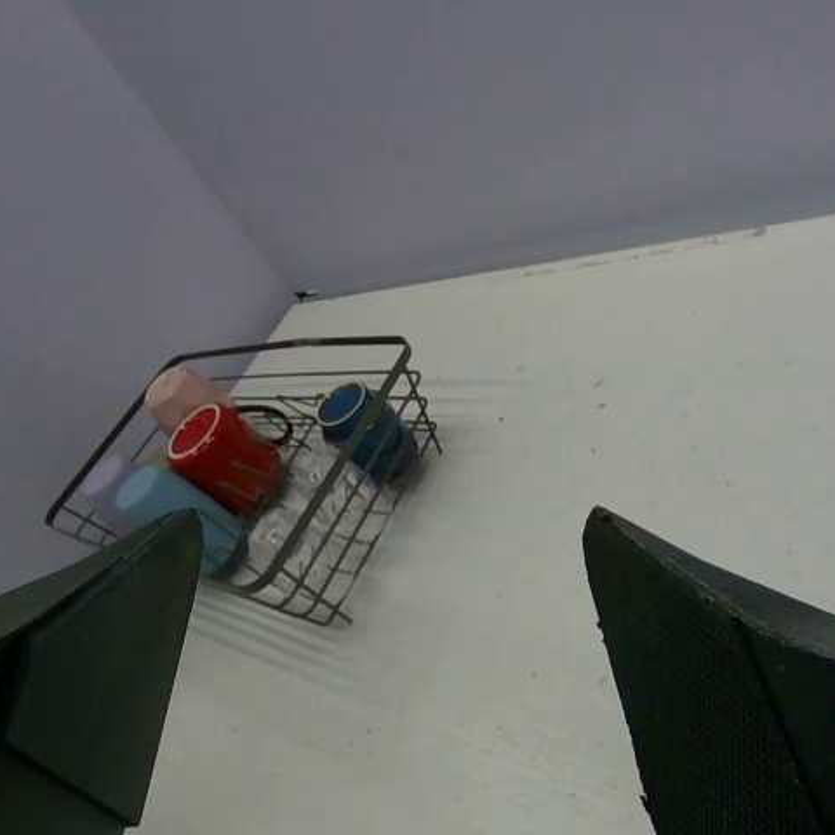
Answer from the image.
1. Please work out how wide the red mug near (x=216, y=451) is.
About 7.6 cm.
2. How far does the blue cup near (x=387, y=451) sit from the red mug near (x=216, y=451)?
About 18.3 cm.
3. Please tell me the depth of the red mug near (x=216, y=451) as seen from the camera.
About 65.8 cm.
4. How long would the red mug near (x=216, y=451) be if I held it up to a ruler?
About 11.1 cm.
